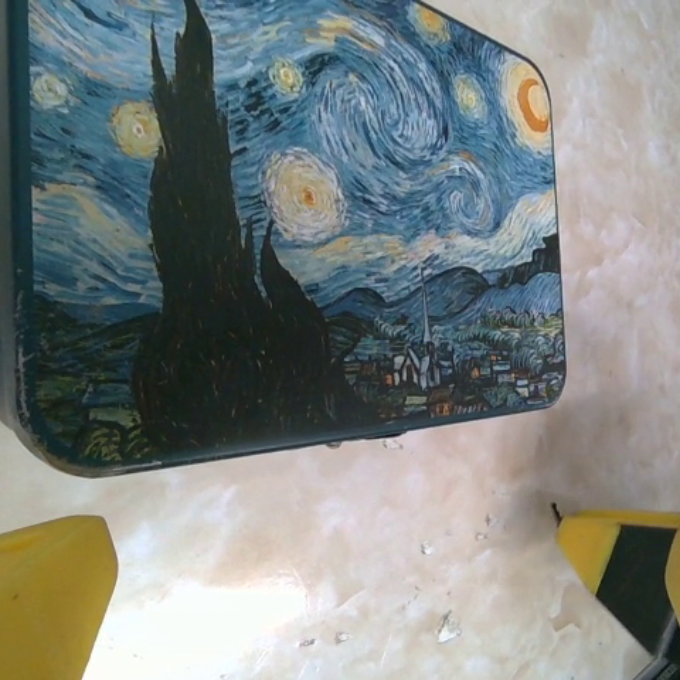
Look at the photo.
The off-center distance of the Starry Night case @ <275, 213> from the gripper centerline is 28 mm to the left.
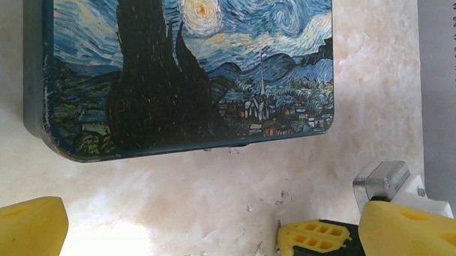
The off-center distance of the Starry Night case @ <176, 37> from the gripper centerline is 15 mm to the left.
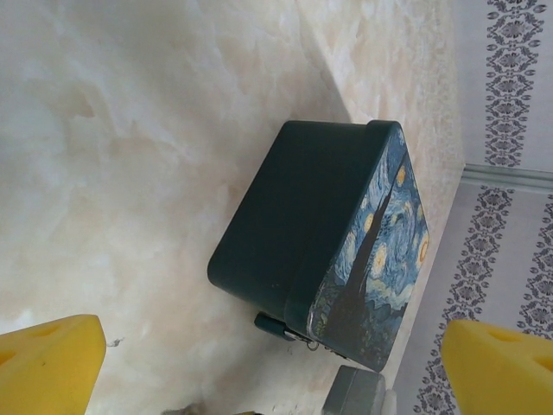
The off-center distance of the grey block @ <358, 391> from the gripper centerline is 41 mm to the right.
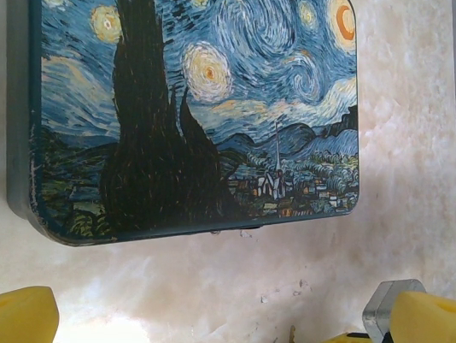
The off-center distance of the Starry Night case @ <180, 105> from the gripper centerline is 16 mm to the left.
